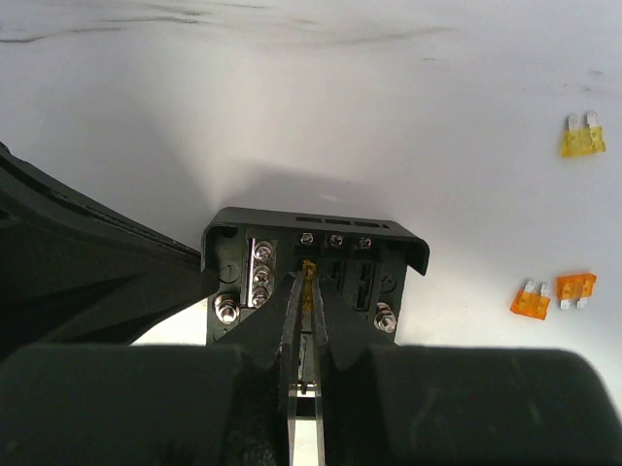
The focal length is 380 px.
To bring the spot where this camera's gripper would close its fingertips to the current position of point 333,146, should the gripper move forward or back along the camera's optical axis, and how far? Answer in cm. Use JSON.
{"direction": "forward", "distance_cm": 2.0}

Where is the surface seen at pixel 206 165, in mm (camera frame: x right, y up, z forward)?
(-47, 30, 165)

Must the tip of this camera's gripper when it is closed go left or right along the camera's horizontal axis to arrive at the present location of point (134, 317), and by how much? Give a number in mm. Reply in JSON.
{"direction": "left", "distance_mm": 58}

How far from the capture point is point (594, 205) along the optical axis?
18.7cm

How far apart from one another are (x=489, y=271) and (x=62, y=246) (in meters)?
0.181

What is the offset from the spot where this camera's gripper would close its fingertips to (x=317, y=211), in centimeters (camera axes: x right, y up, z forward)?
(0.7, 2.9, 2.6)

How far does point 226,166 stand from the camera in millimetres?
166

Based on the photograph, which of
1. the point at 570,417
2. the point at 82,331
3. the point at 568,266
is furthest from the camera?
the point at 568,266

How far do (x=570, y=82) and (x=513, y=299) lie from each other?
10.7 centimetres

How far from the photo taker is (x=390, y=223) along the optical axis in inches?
6.77

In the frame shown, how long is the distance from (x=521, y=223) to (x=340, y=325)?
0.138 m

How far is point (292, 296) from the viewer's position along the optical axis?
0.114m

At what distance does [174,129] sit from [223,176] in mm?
28

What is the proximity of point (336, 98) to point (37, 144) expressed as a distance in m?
0.127

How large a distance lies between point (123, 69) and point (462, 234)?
166 millimetres

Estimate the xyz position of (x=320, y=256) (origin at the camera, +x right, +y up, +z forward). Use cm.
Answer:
(0.3, -0.9, 15.4)

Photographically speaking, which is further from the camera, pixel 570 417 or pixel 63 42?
pixel 63 42

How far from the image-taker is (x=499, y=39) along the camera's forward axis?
16.3cm

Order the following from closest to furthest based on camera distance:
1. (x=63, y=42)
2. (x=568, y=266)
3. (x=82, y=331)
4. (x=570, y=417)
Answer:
(x=570, y=417) < (x=82, y=331) < (x=63, y=42) < (x=568, y=266)

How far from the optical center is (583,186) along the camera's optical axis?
0.184 metres

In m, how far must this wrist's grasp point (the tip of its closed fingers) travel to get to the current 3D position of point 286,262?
0.010

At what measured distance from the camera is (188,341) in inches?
7.28

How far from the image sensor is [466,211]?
0.182 meters

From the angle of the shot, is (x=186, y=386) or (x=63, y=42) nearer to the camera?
(x=186, y=386)

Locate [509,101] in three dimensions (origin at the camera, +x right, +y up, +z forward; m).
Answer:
(0.088, 0.060, 0.170)

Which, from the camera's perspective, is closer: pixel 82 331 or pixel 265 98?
pixel 82 331

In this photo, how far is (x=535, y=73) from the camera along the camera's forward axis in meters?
0.168
